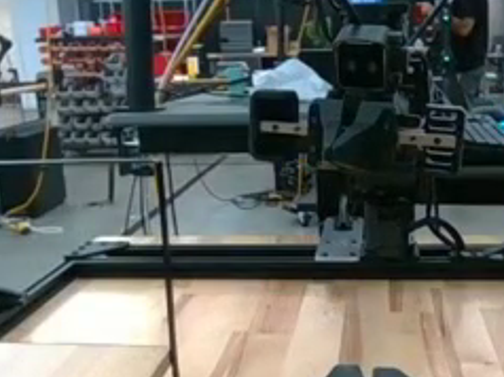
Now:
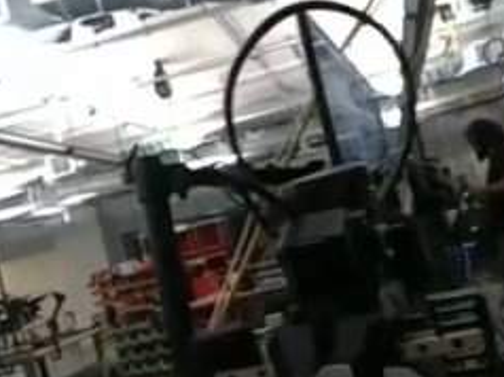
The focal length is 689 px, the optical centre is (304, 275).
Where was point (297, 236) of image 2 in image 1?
moved
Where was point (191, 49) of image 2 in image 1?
out of view
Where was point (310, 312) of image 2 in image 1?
moved
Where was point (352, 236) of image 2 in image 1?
moved
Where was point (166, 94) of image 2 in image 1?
out of view
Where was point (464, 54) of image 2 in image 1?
out of view
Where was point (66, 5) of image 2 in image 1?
out of view
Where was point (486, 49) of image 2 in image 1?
out of view
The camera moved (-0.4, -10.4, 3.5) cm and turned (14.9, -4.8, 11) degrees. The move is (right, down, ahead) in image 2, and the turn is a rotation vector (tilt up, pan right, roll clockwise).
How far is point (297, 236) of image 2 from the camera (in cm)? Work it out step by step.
In image 1: it moved, so can't triangulate
Depth ≈ 42.6 cm
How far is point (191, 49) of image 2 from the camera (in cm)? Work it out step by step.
In image 1: out of view, so can't triangulate
Depth ≈ 514.2 cm
